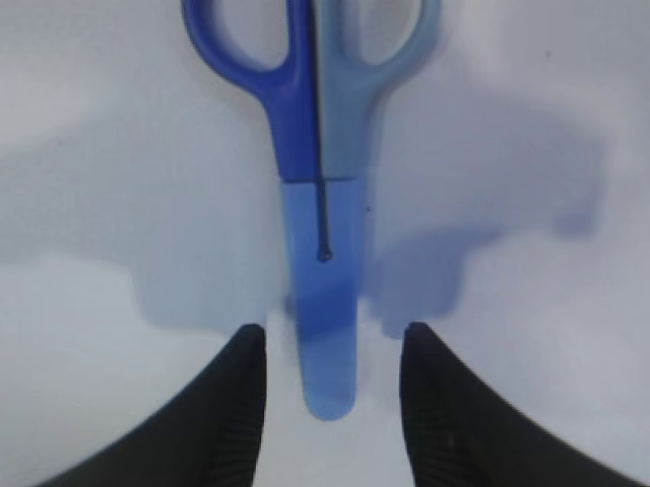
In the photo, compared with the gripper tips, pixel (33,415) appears lower.
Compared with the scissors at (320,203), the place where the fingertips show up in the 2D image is lower.
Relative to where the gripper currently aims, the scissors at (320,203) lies 0.4 centimetres left and 3.7 centimetres up.
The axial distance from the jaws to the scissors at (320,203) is 0.9 centimetres.
